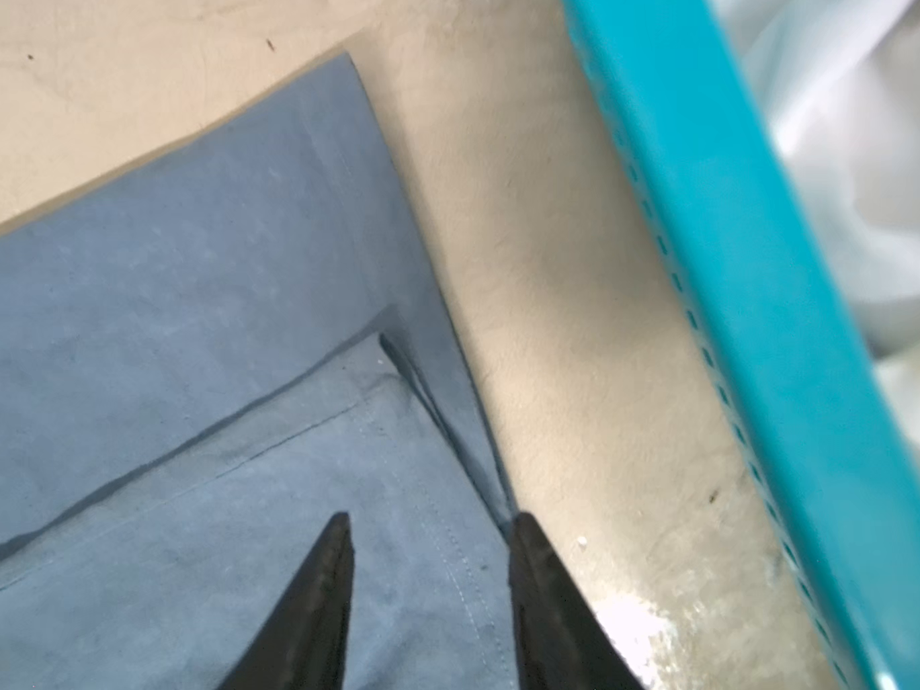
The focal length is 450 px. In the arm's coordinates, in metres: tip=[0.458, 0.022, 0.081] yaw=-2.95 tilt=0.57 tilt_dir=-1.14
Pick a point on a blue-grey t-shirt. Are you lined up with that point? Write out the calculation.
Blue-grey t-shirt: at (109, 315)
Spot straight below the gripper: (454, 472)
Gap right in the picture ≈ -0.129 m
Gap up in the picture ≈ 0.050 m
Picture right, in the arm's axes = (cos(yaw), sin(yaw)) = (cos(-2.95), sin(-2.95)) = (-0.982, -0.190)
Picture up, in the arm's axes = (-sin(yaw), cos(yaw)) = (0.190, -0.982)
Move = gap right × picture right + gap up × picture up = -0.129 × (-0.982, -0.190) + 0.050 × (0.190, -0.982) = (0.136, -0.025) m
Target = tip + move = (0.458, 0.022) + (0.136, -0.025) = (0.594, -0.003) m
Distance to move = √(0.136² + (-0.025)²) = 0.138 m
Lined up (within 0.02 m)? 0.138 ≥ 0.02, so no
